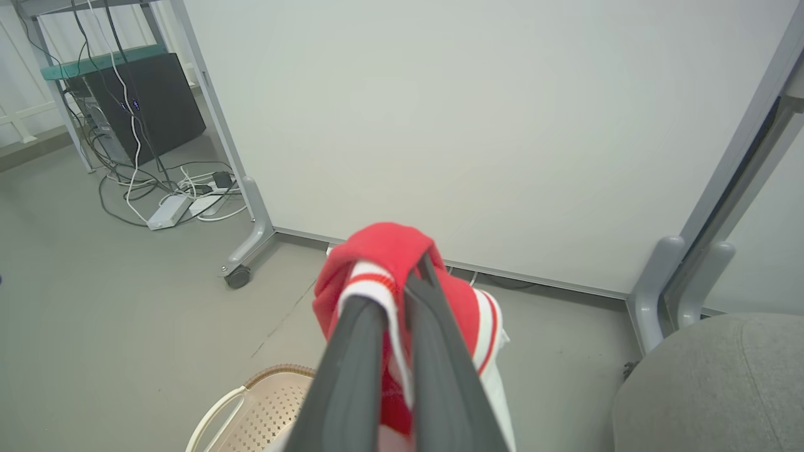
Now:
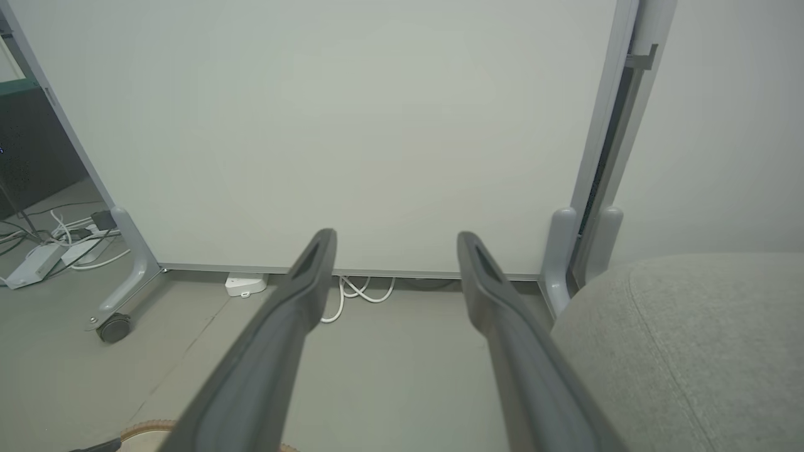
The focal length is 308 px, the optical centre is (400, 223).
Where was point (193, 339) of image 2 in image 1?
[300, 296]
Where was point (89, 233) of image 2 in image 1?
[210, 190]
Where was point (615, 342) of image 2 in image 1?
[719, 388]
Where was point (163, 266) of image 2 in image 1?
[275, 229]
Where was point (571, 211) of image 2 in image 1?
[680, 240]
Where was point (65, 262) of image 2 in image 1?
[192, 213]
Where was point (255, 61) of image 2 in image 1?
[392, 67]
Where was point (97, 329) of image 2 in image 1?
[226, 276]
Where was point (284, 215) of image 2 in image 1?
[389, 202]
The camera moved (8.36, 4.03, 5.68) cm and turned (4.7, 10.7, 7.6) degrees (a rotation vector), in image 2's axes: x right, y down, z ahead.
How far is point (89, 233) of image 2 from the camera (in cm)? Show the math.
In image 1: (210, 190)
Lens distortion: too large to triangulate
Estimated depth: about 101.2 cm
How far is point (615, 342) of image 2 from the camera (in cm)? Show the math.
In image 1: (719, 388)
Lens distortion: too large to triangulate
Estimated depth: about 24.4 cm
